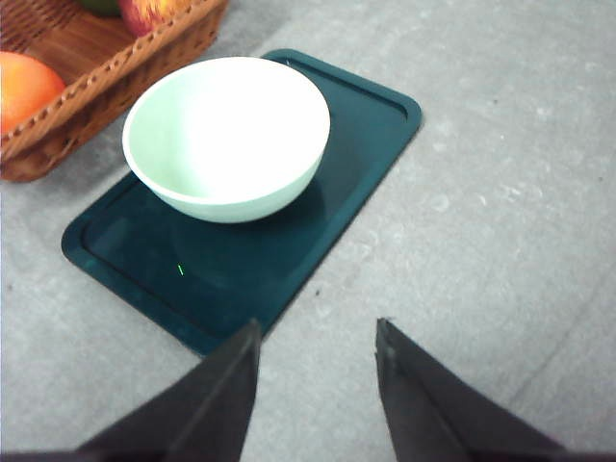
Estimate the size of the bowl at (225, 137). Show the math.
Real size ≈ 13.3 cm
Opposite edges: (133, 105), (317, 167)
Size in the image = sqrt((317 - 133)^2 + (167 - 105)^2) = 194 px
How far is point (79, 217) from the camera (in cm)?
31.7
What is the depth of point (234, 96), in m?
0.330
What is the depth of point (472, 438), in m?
0.070
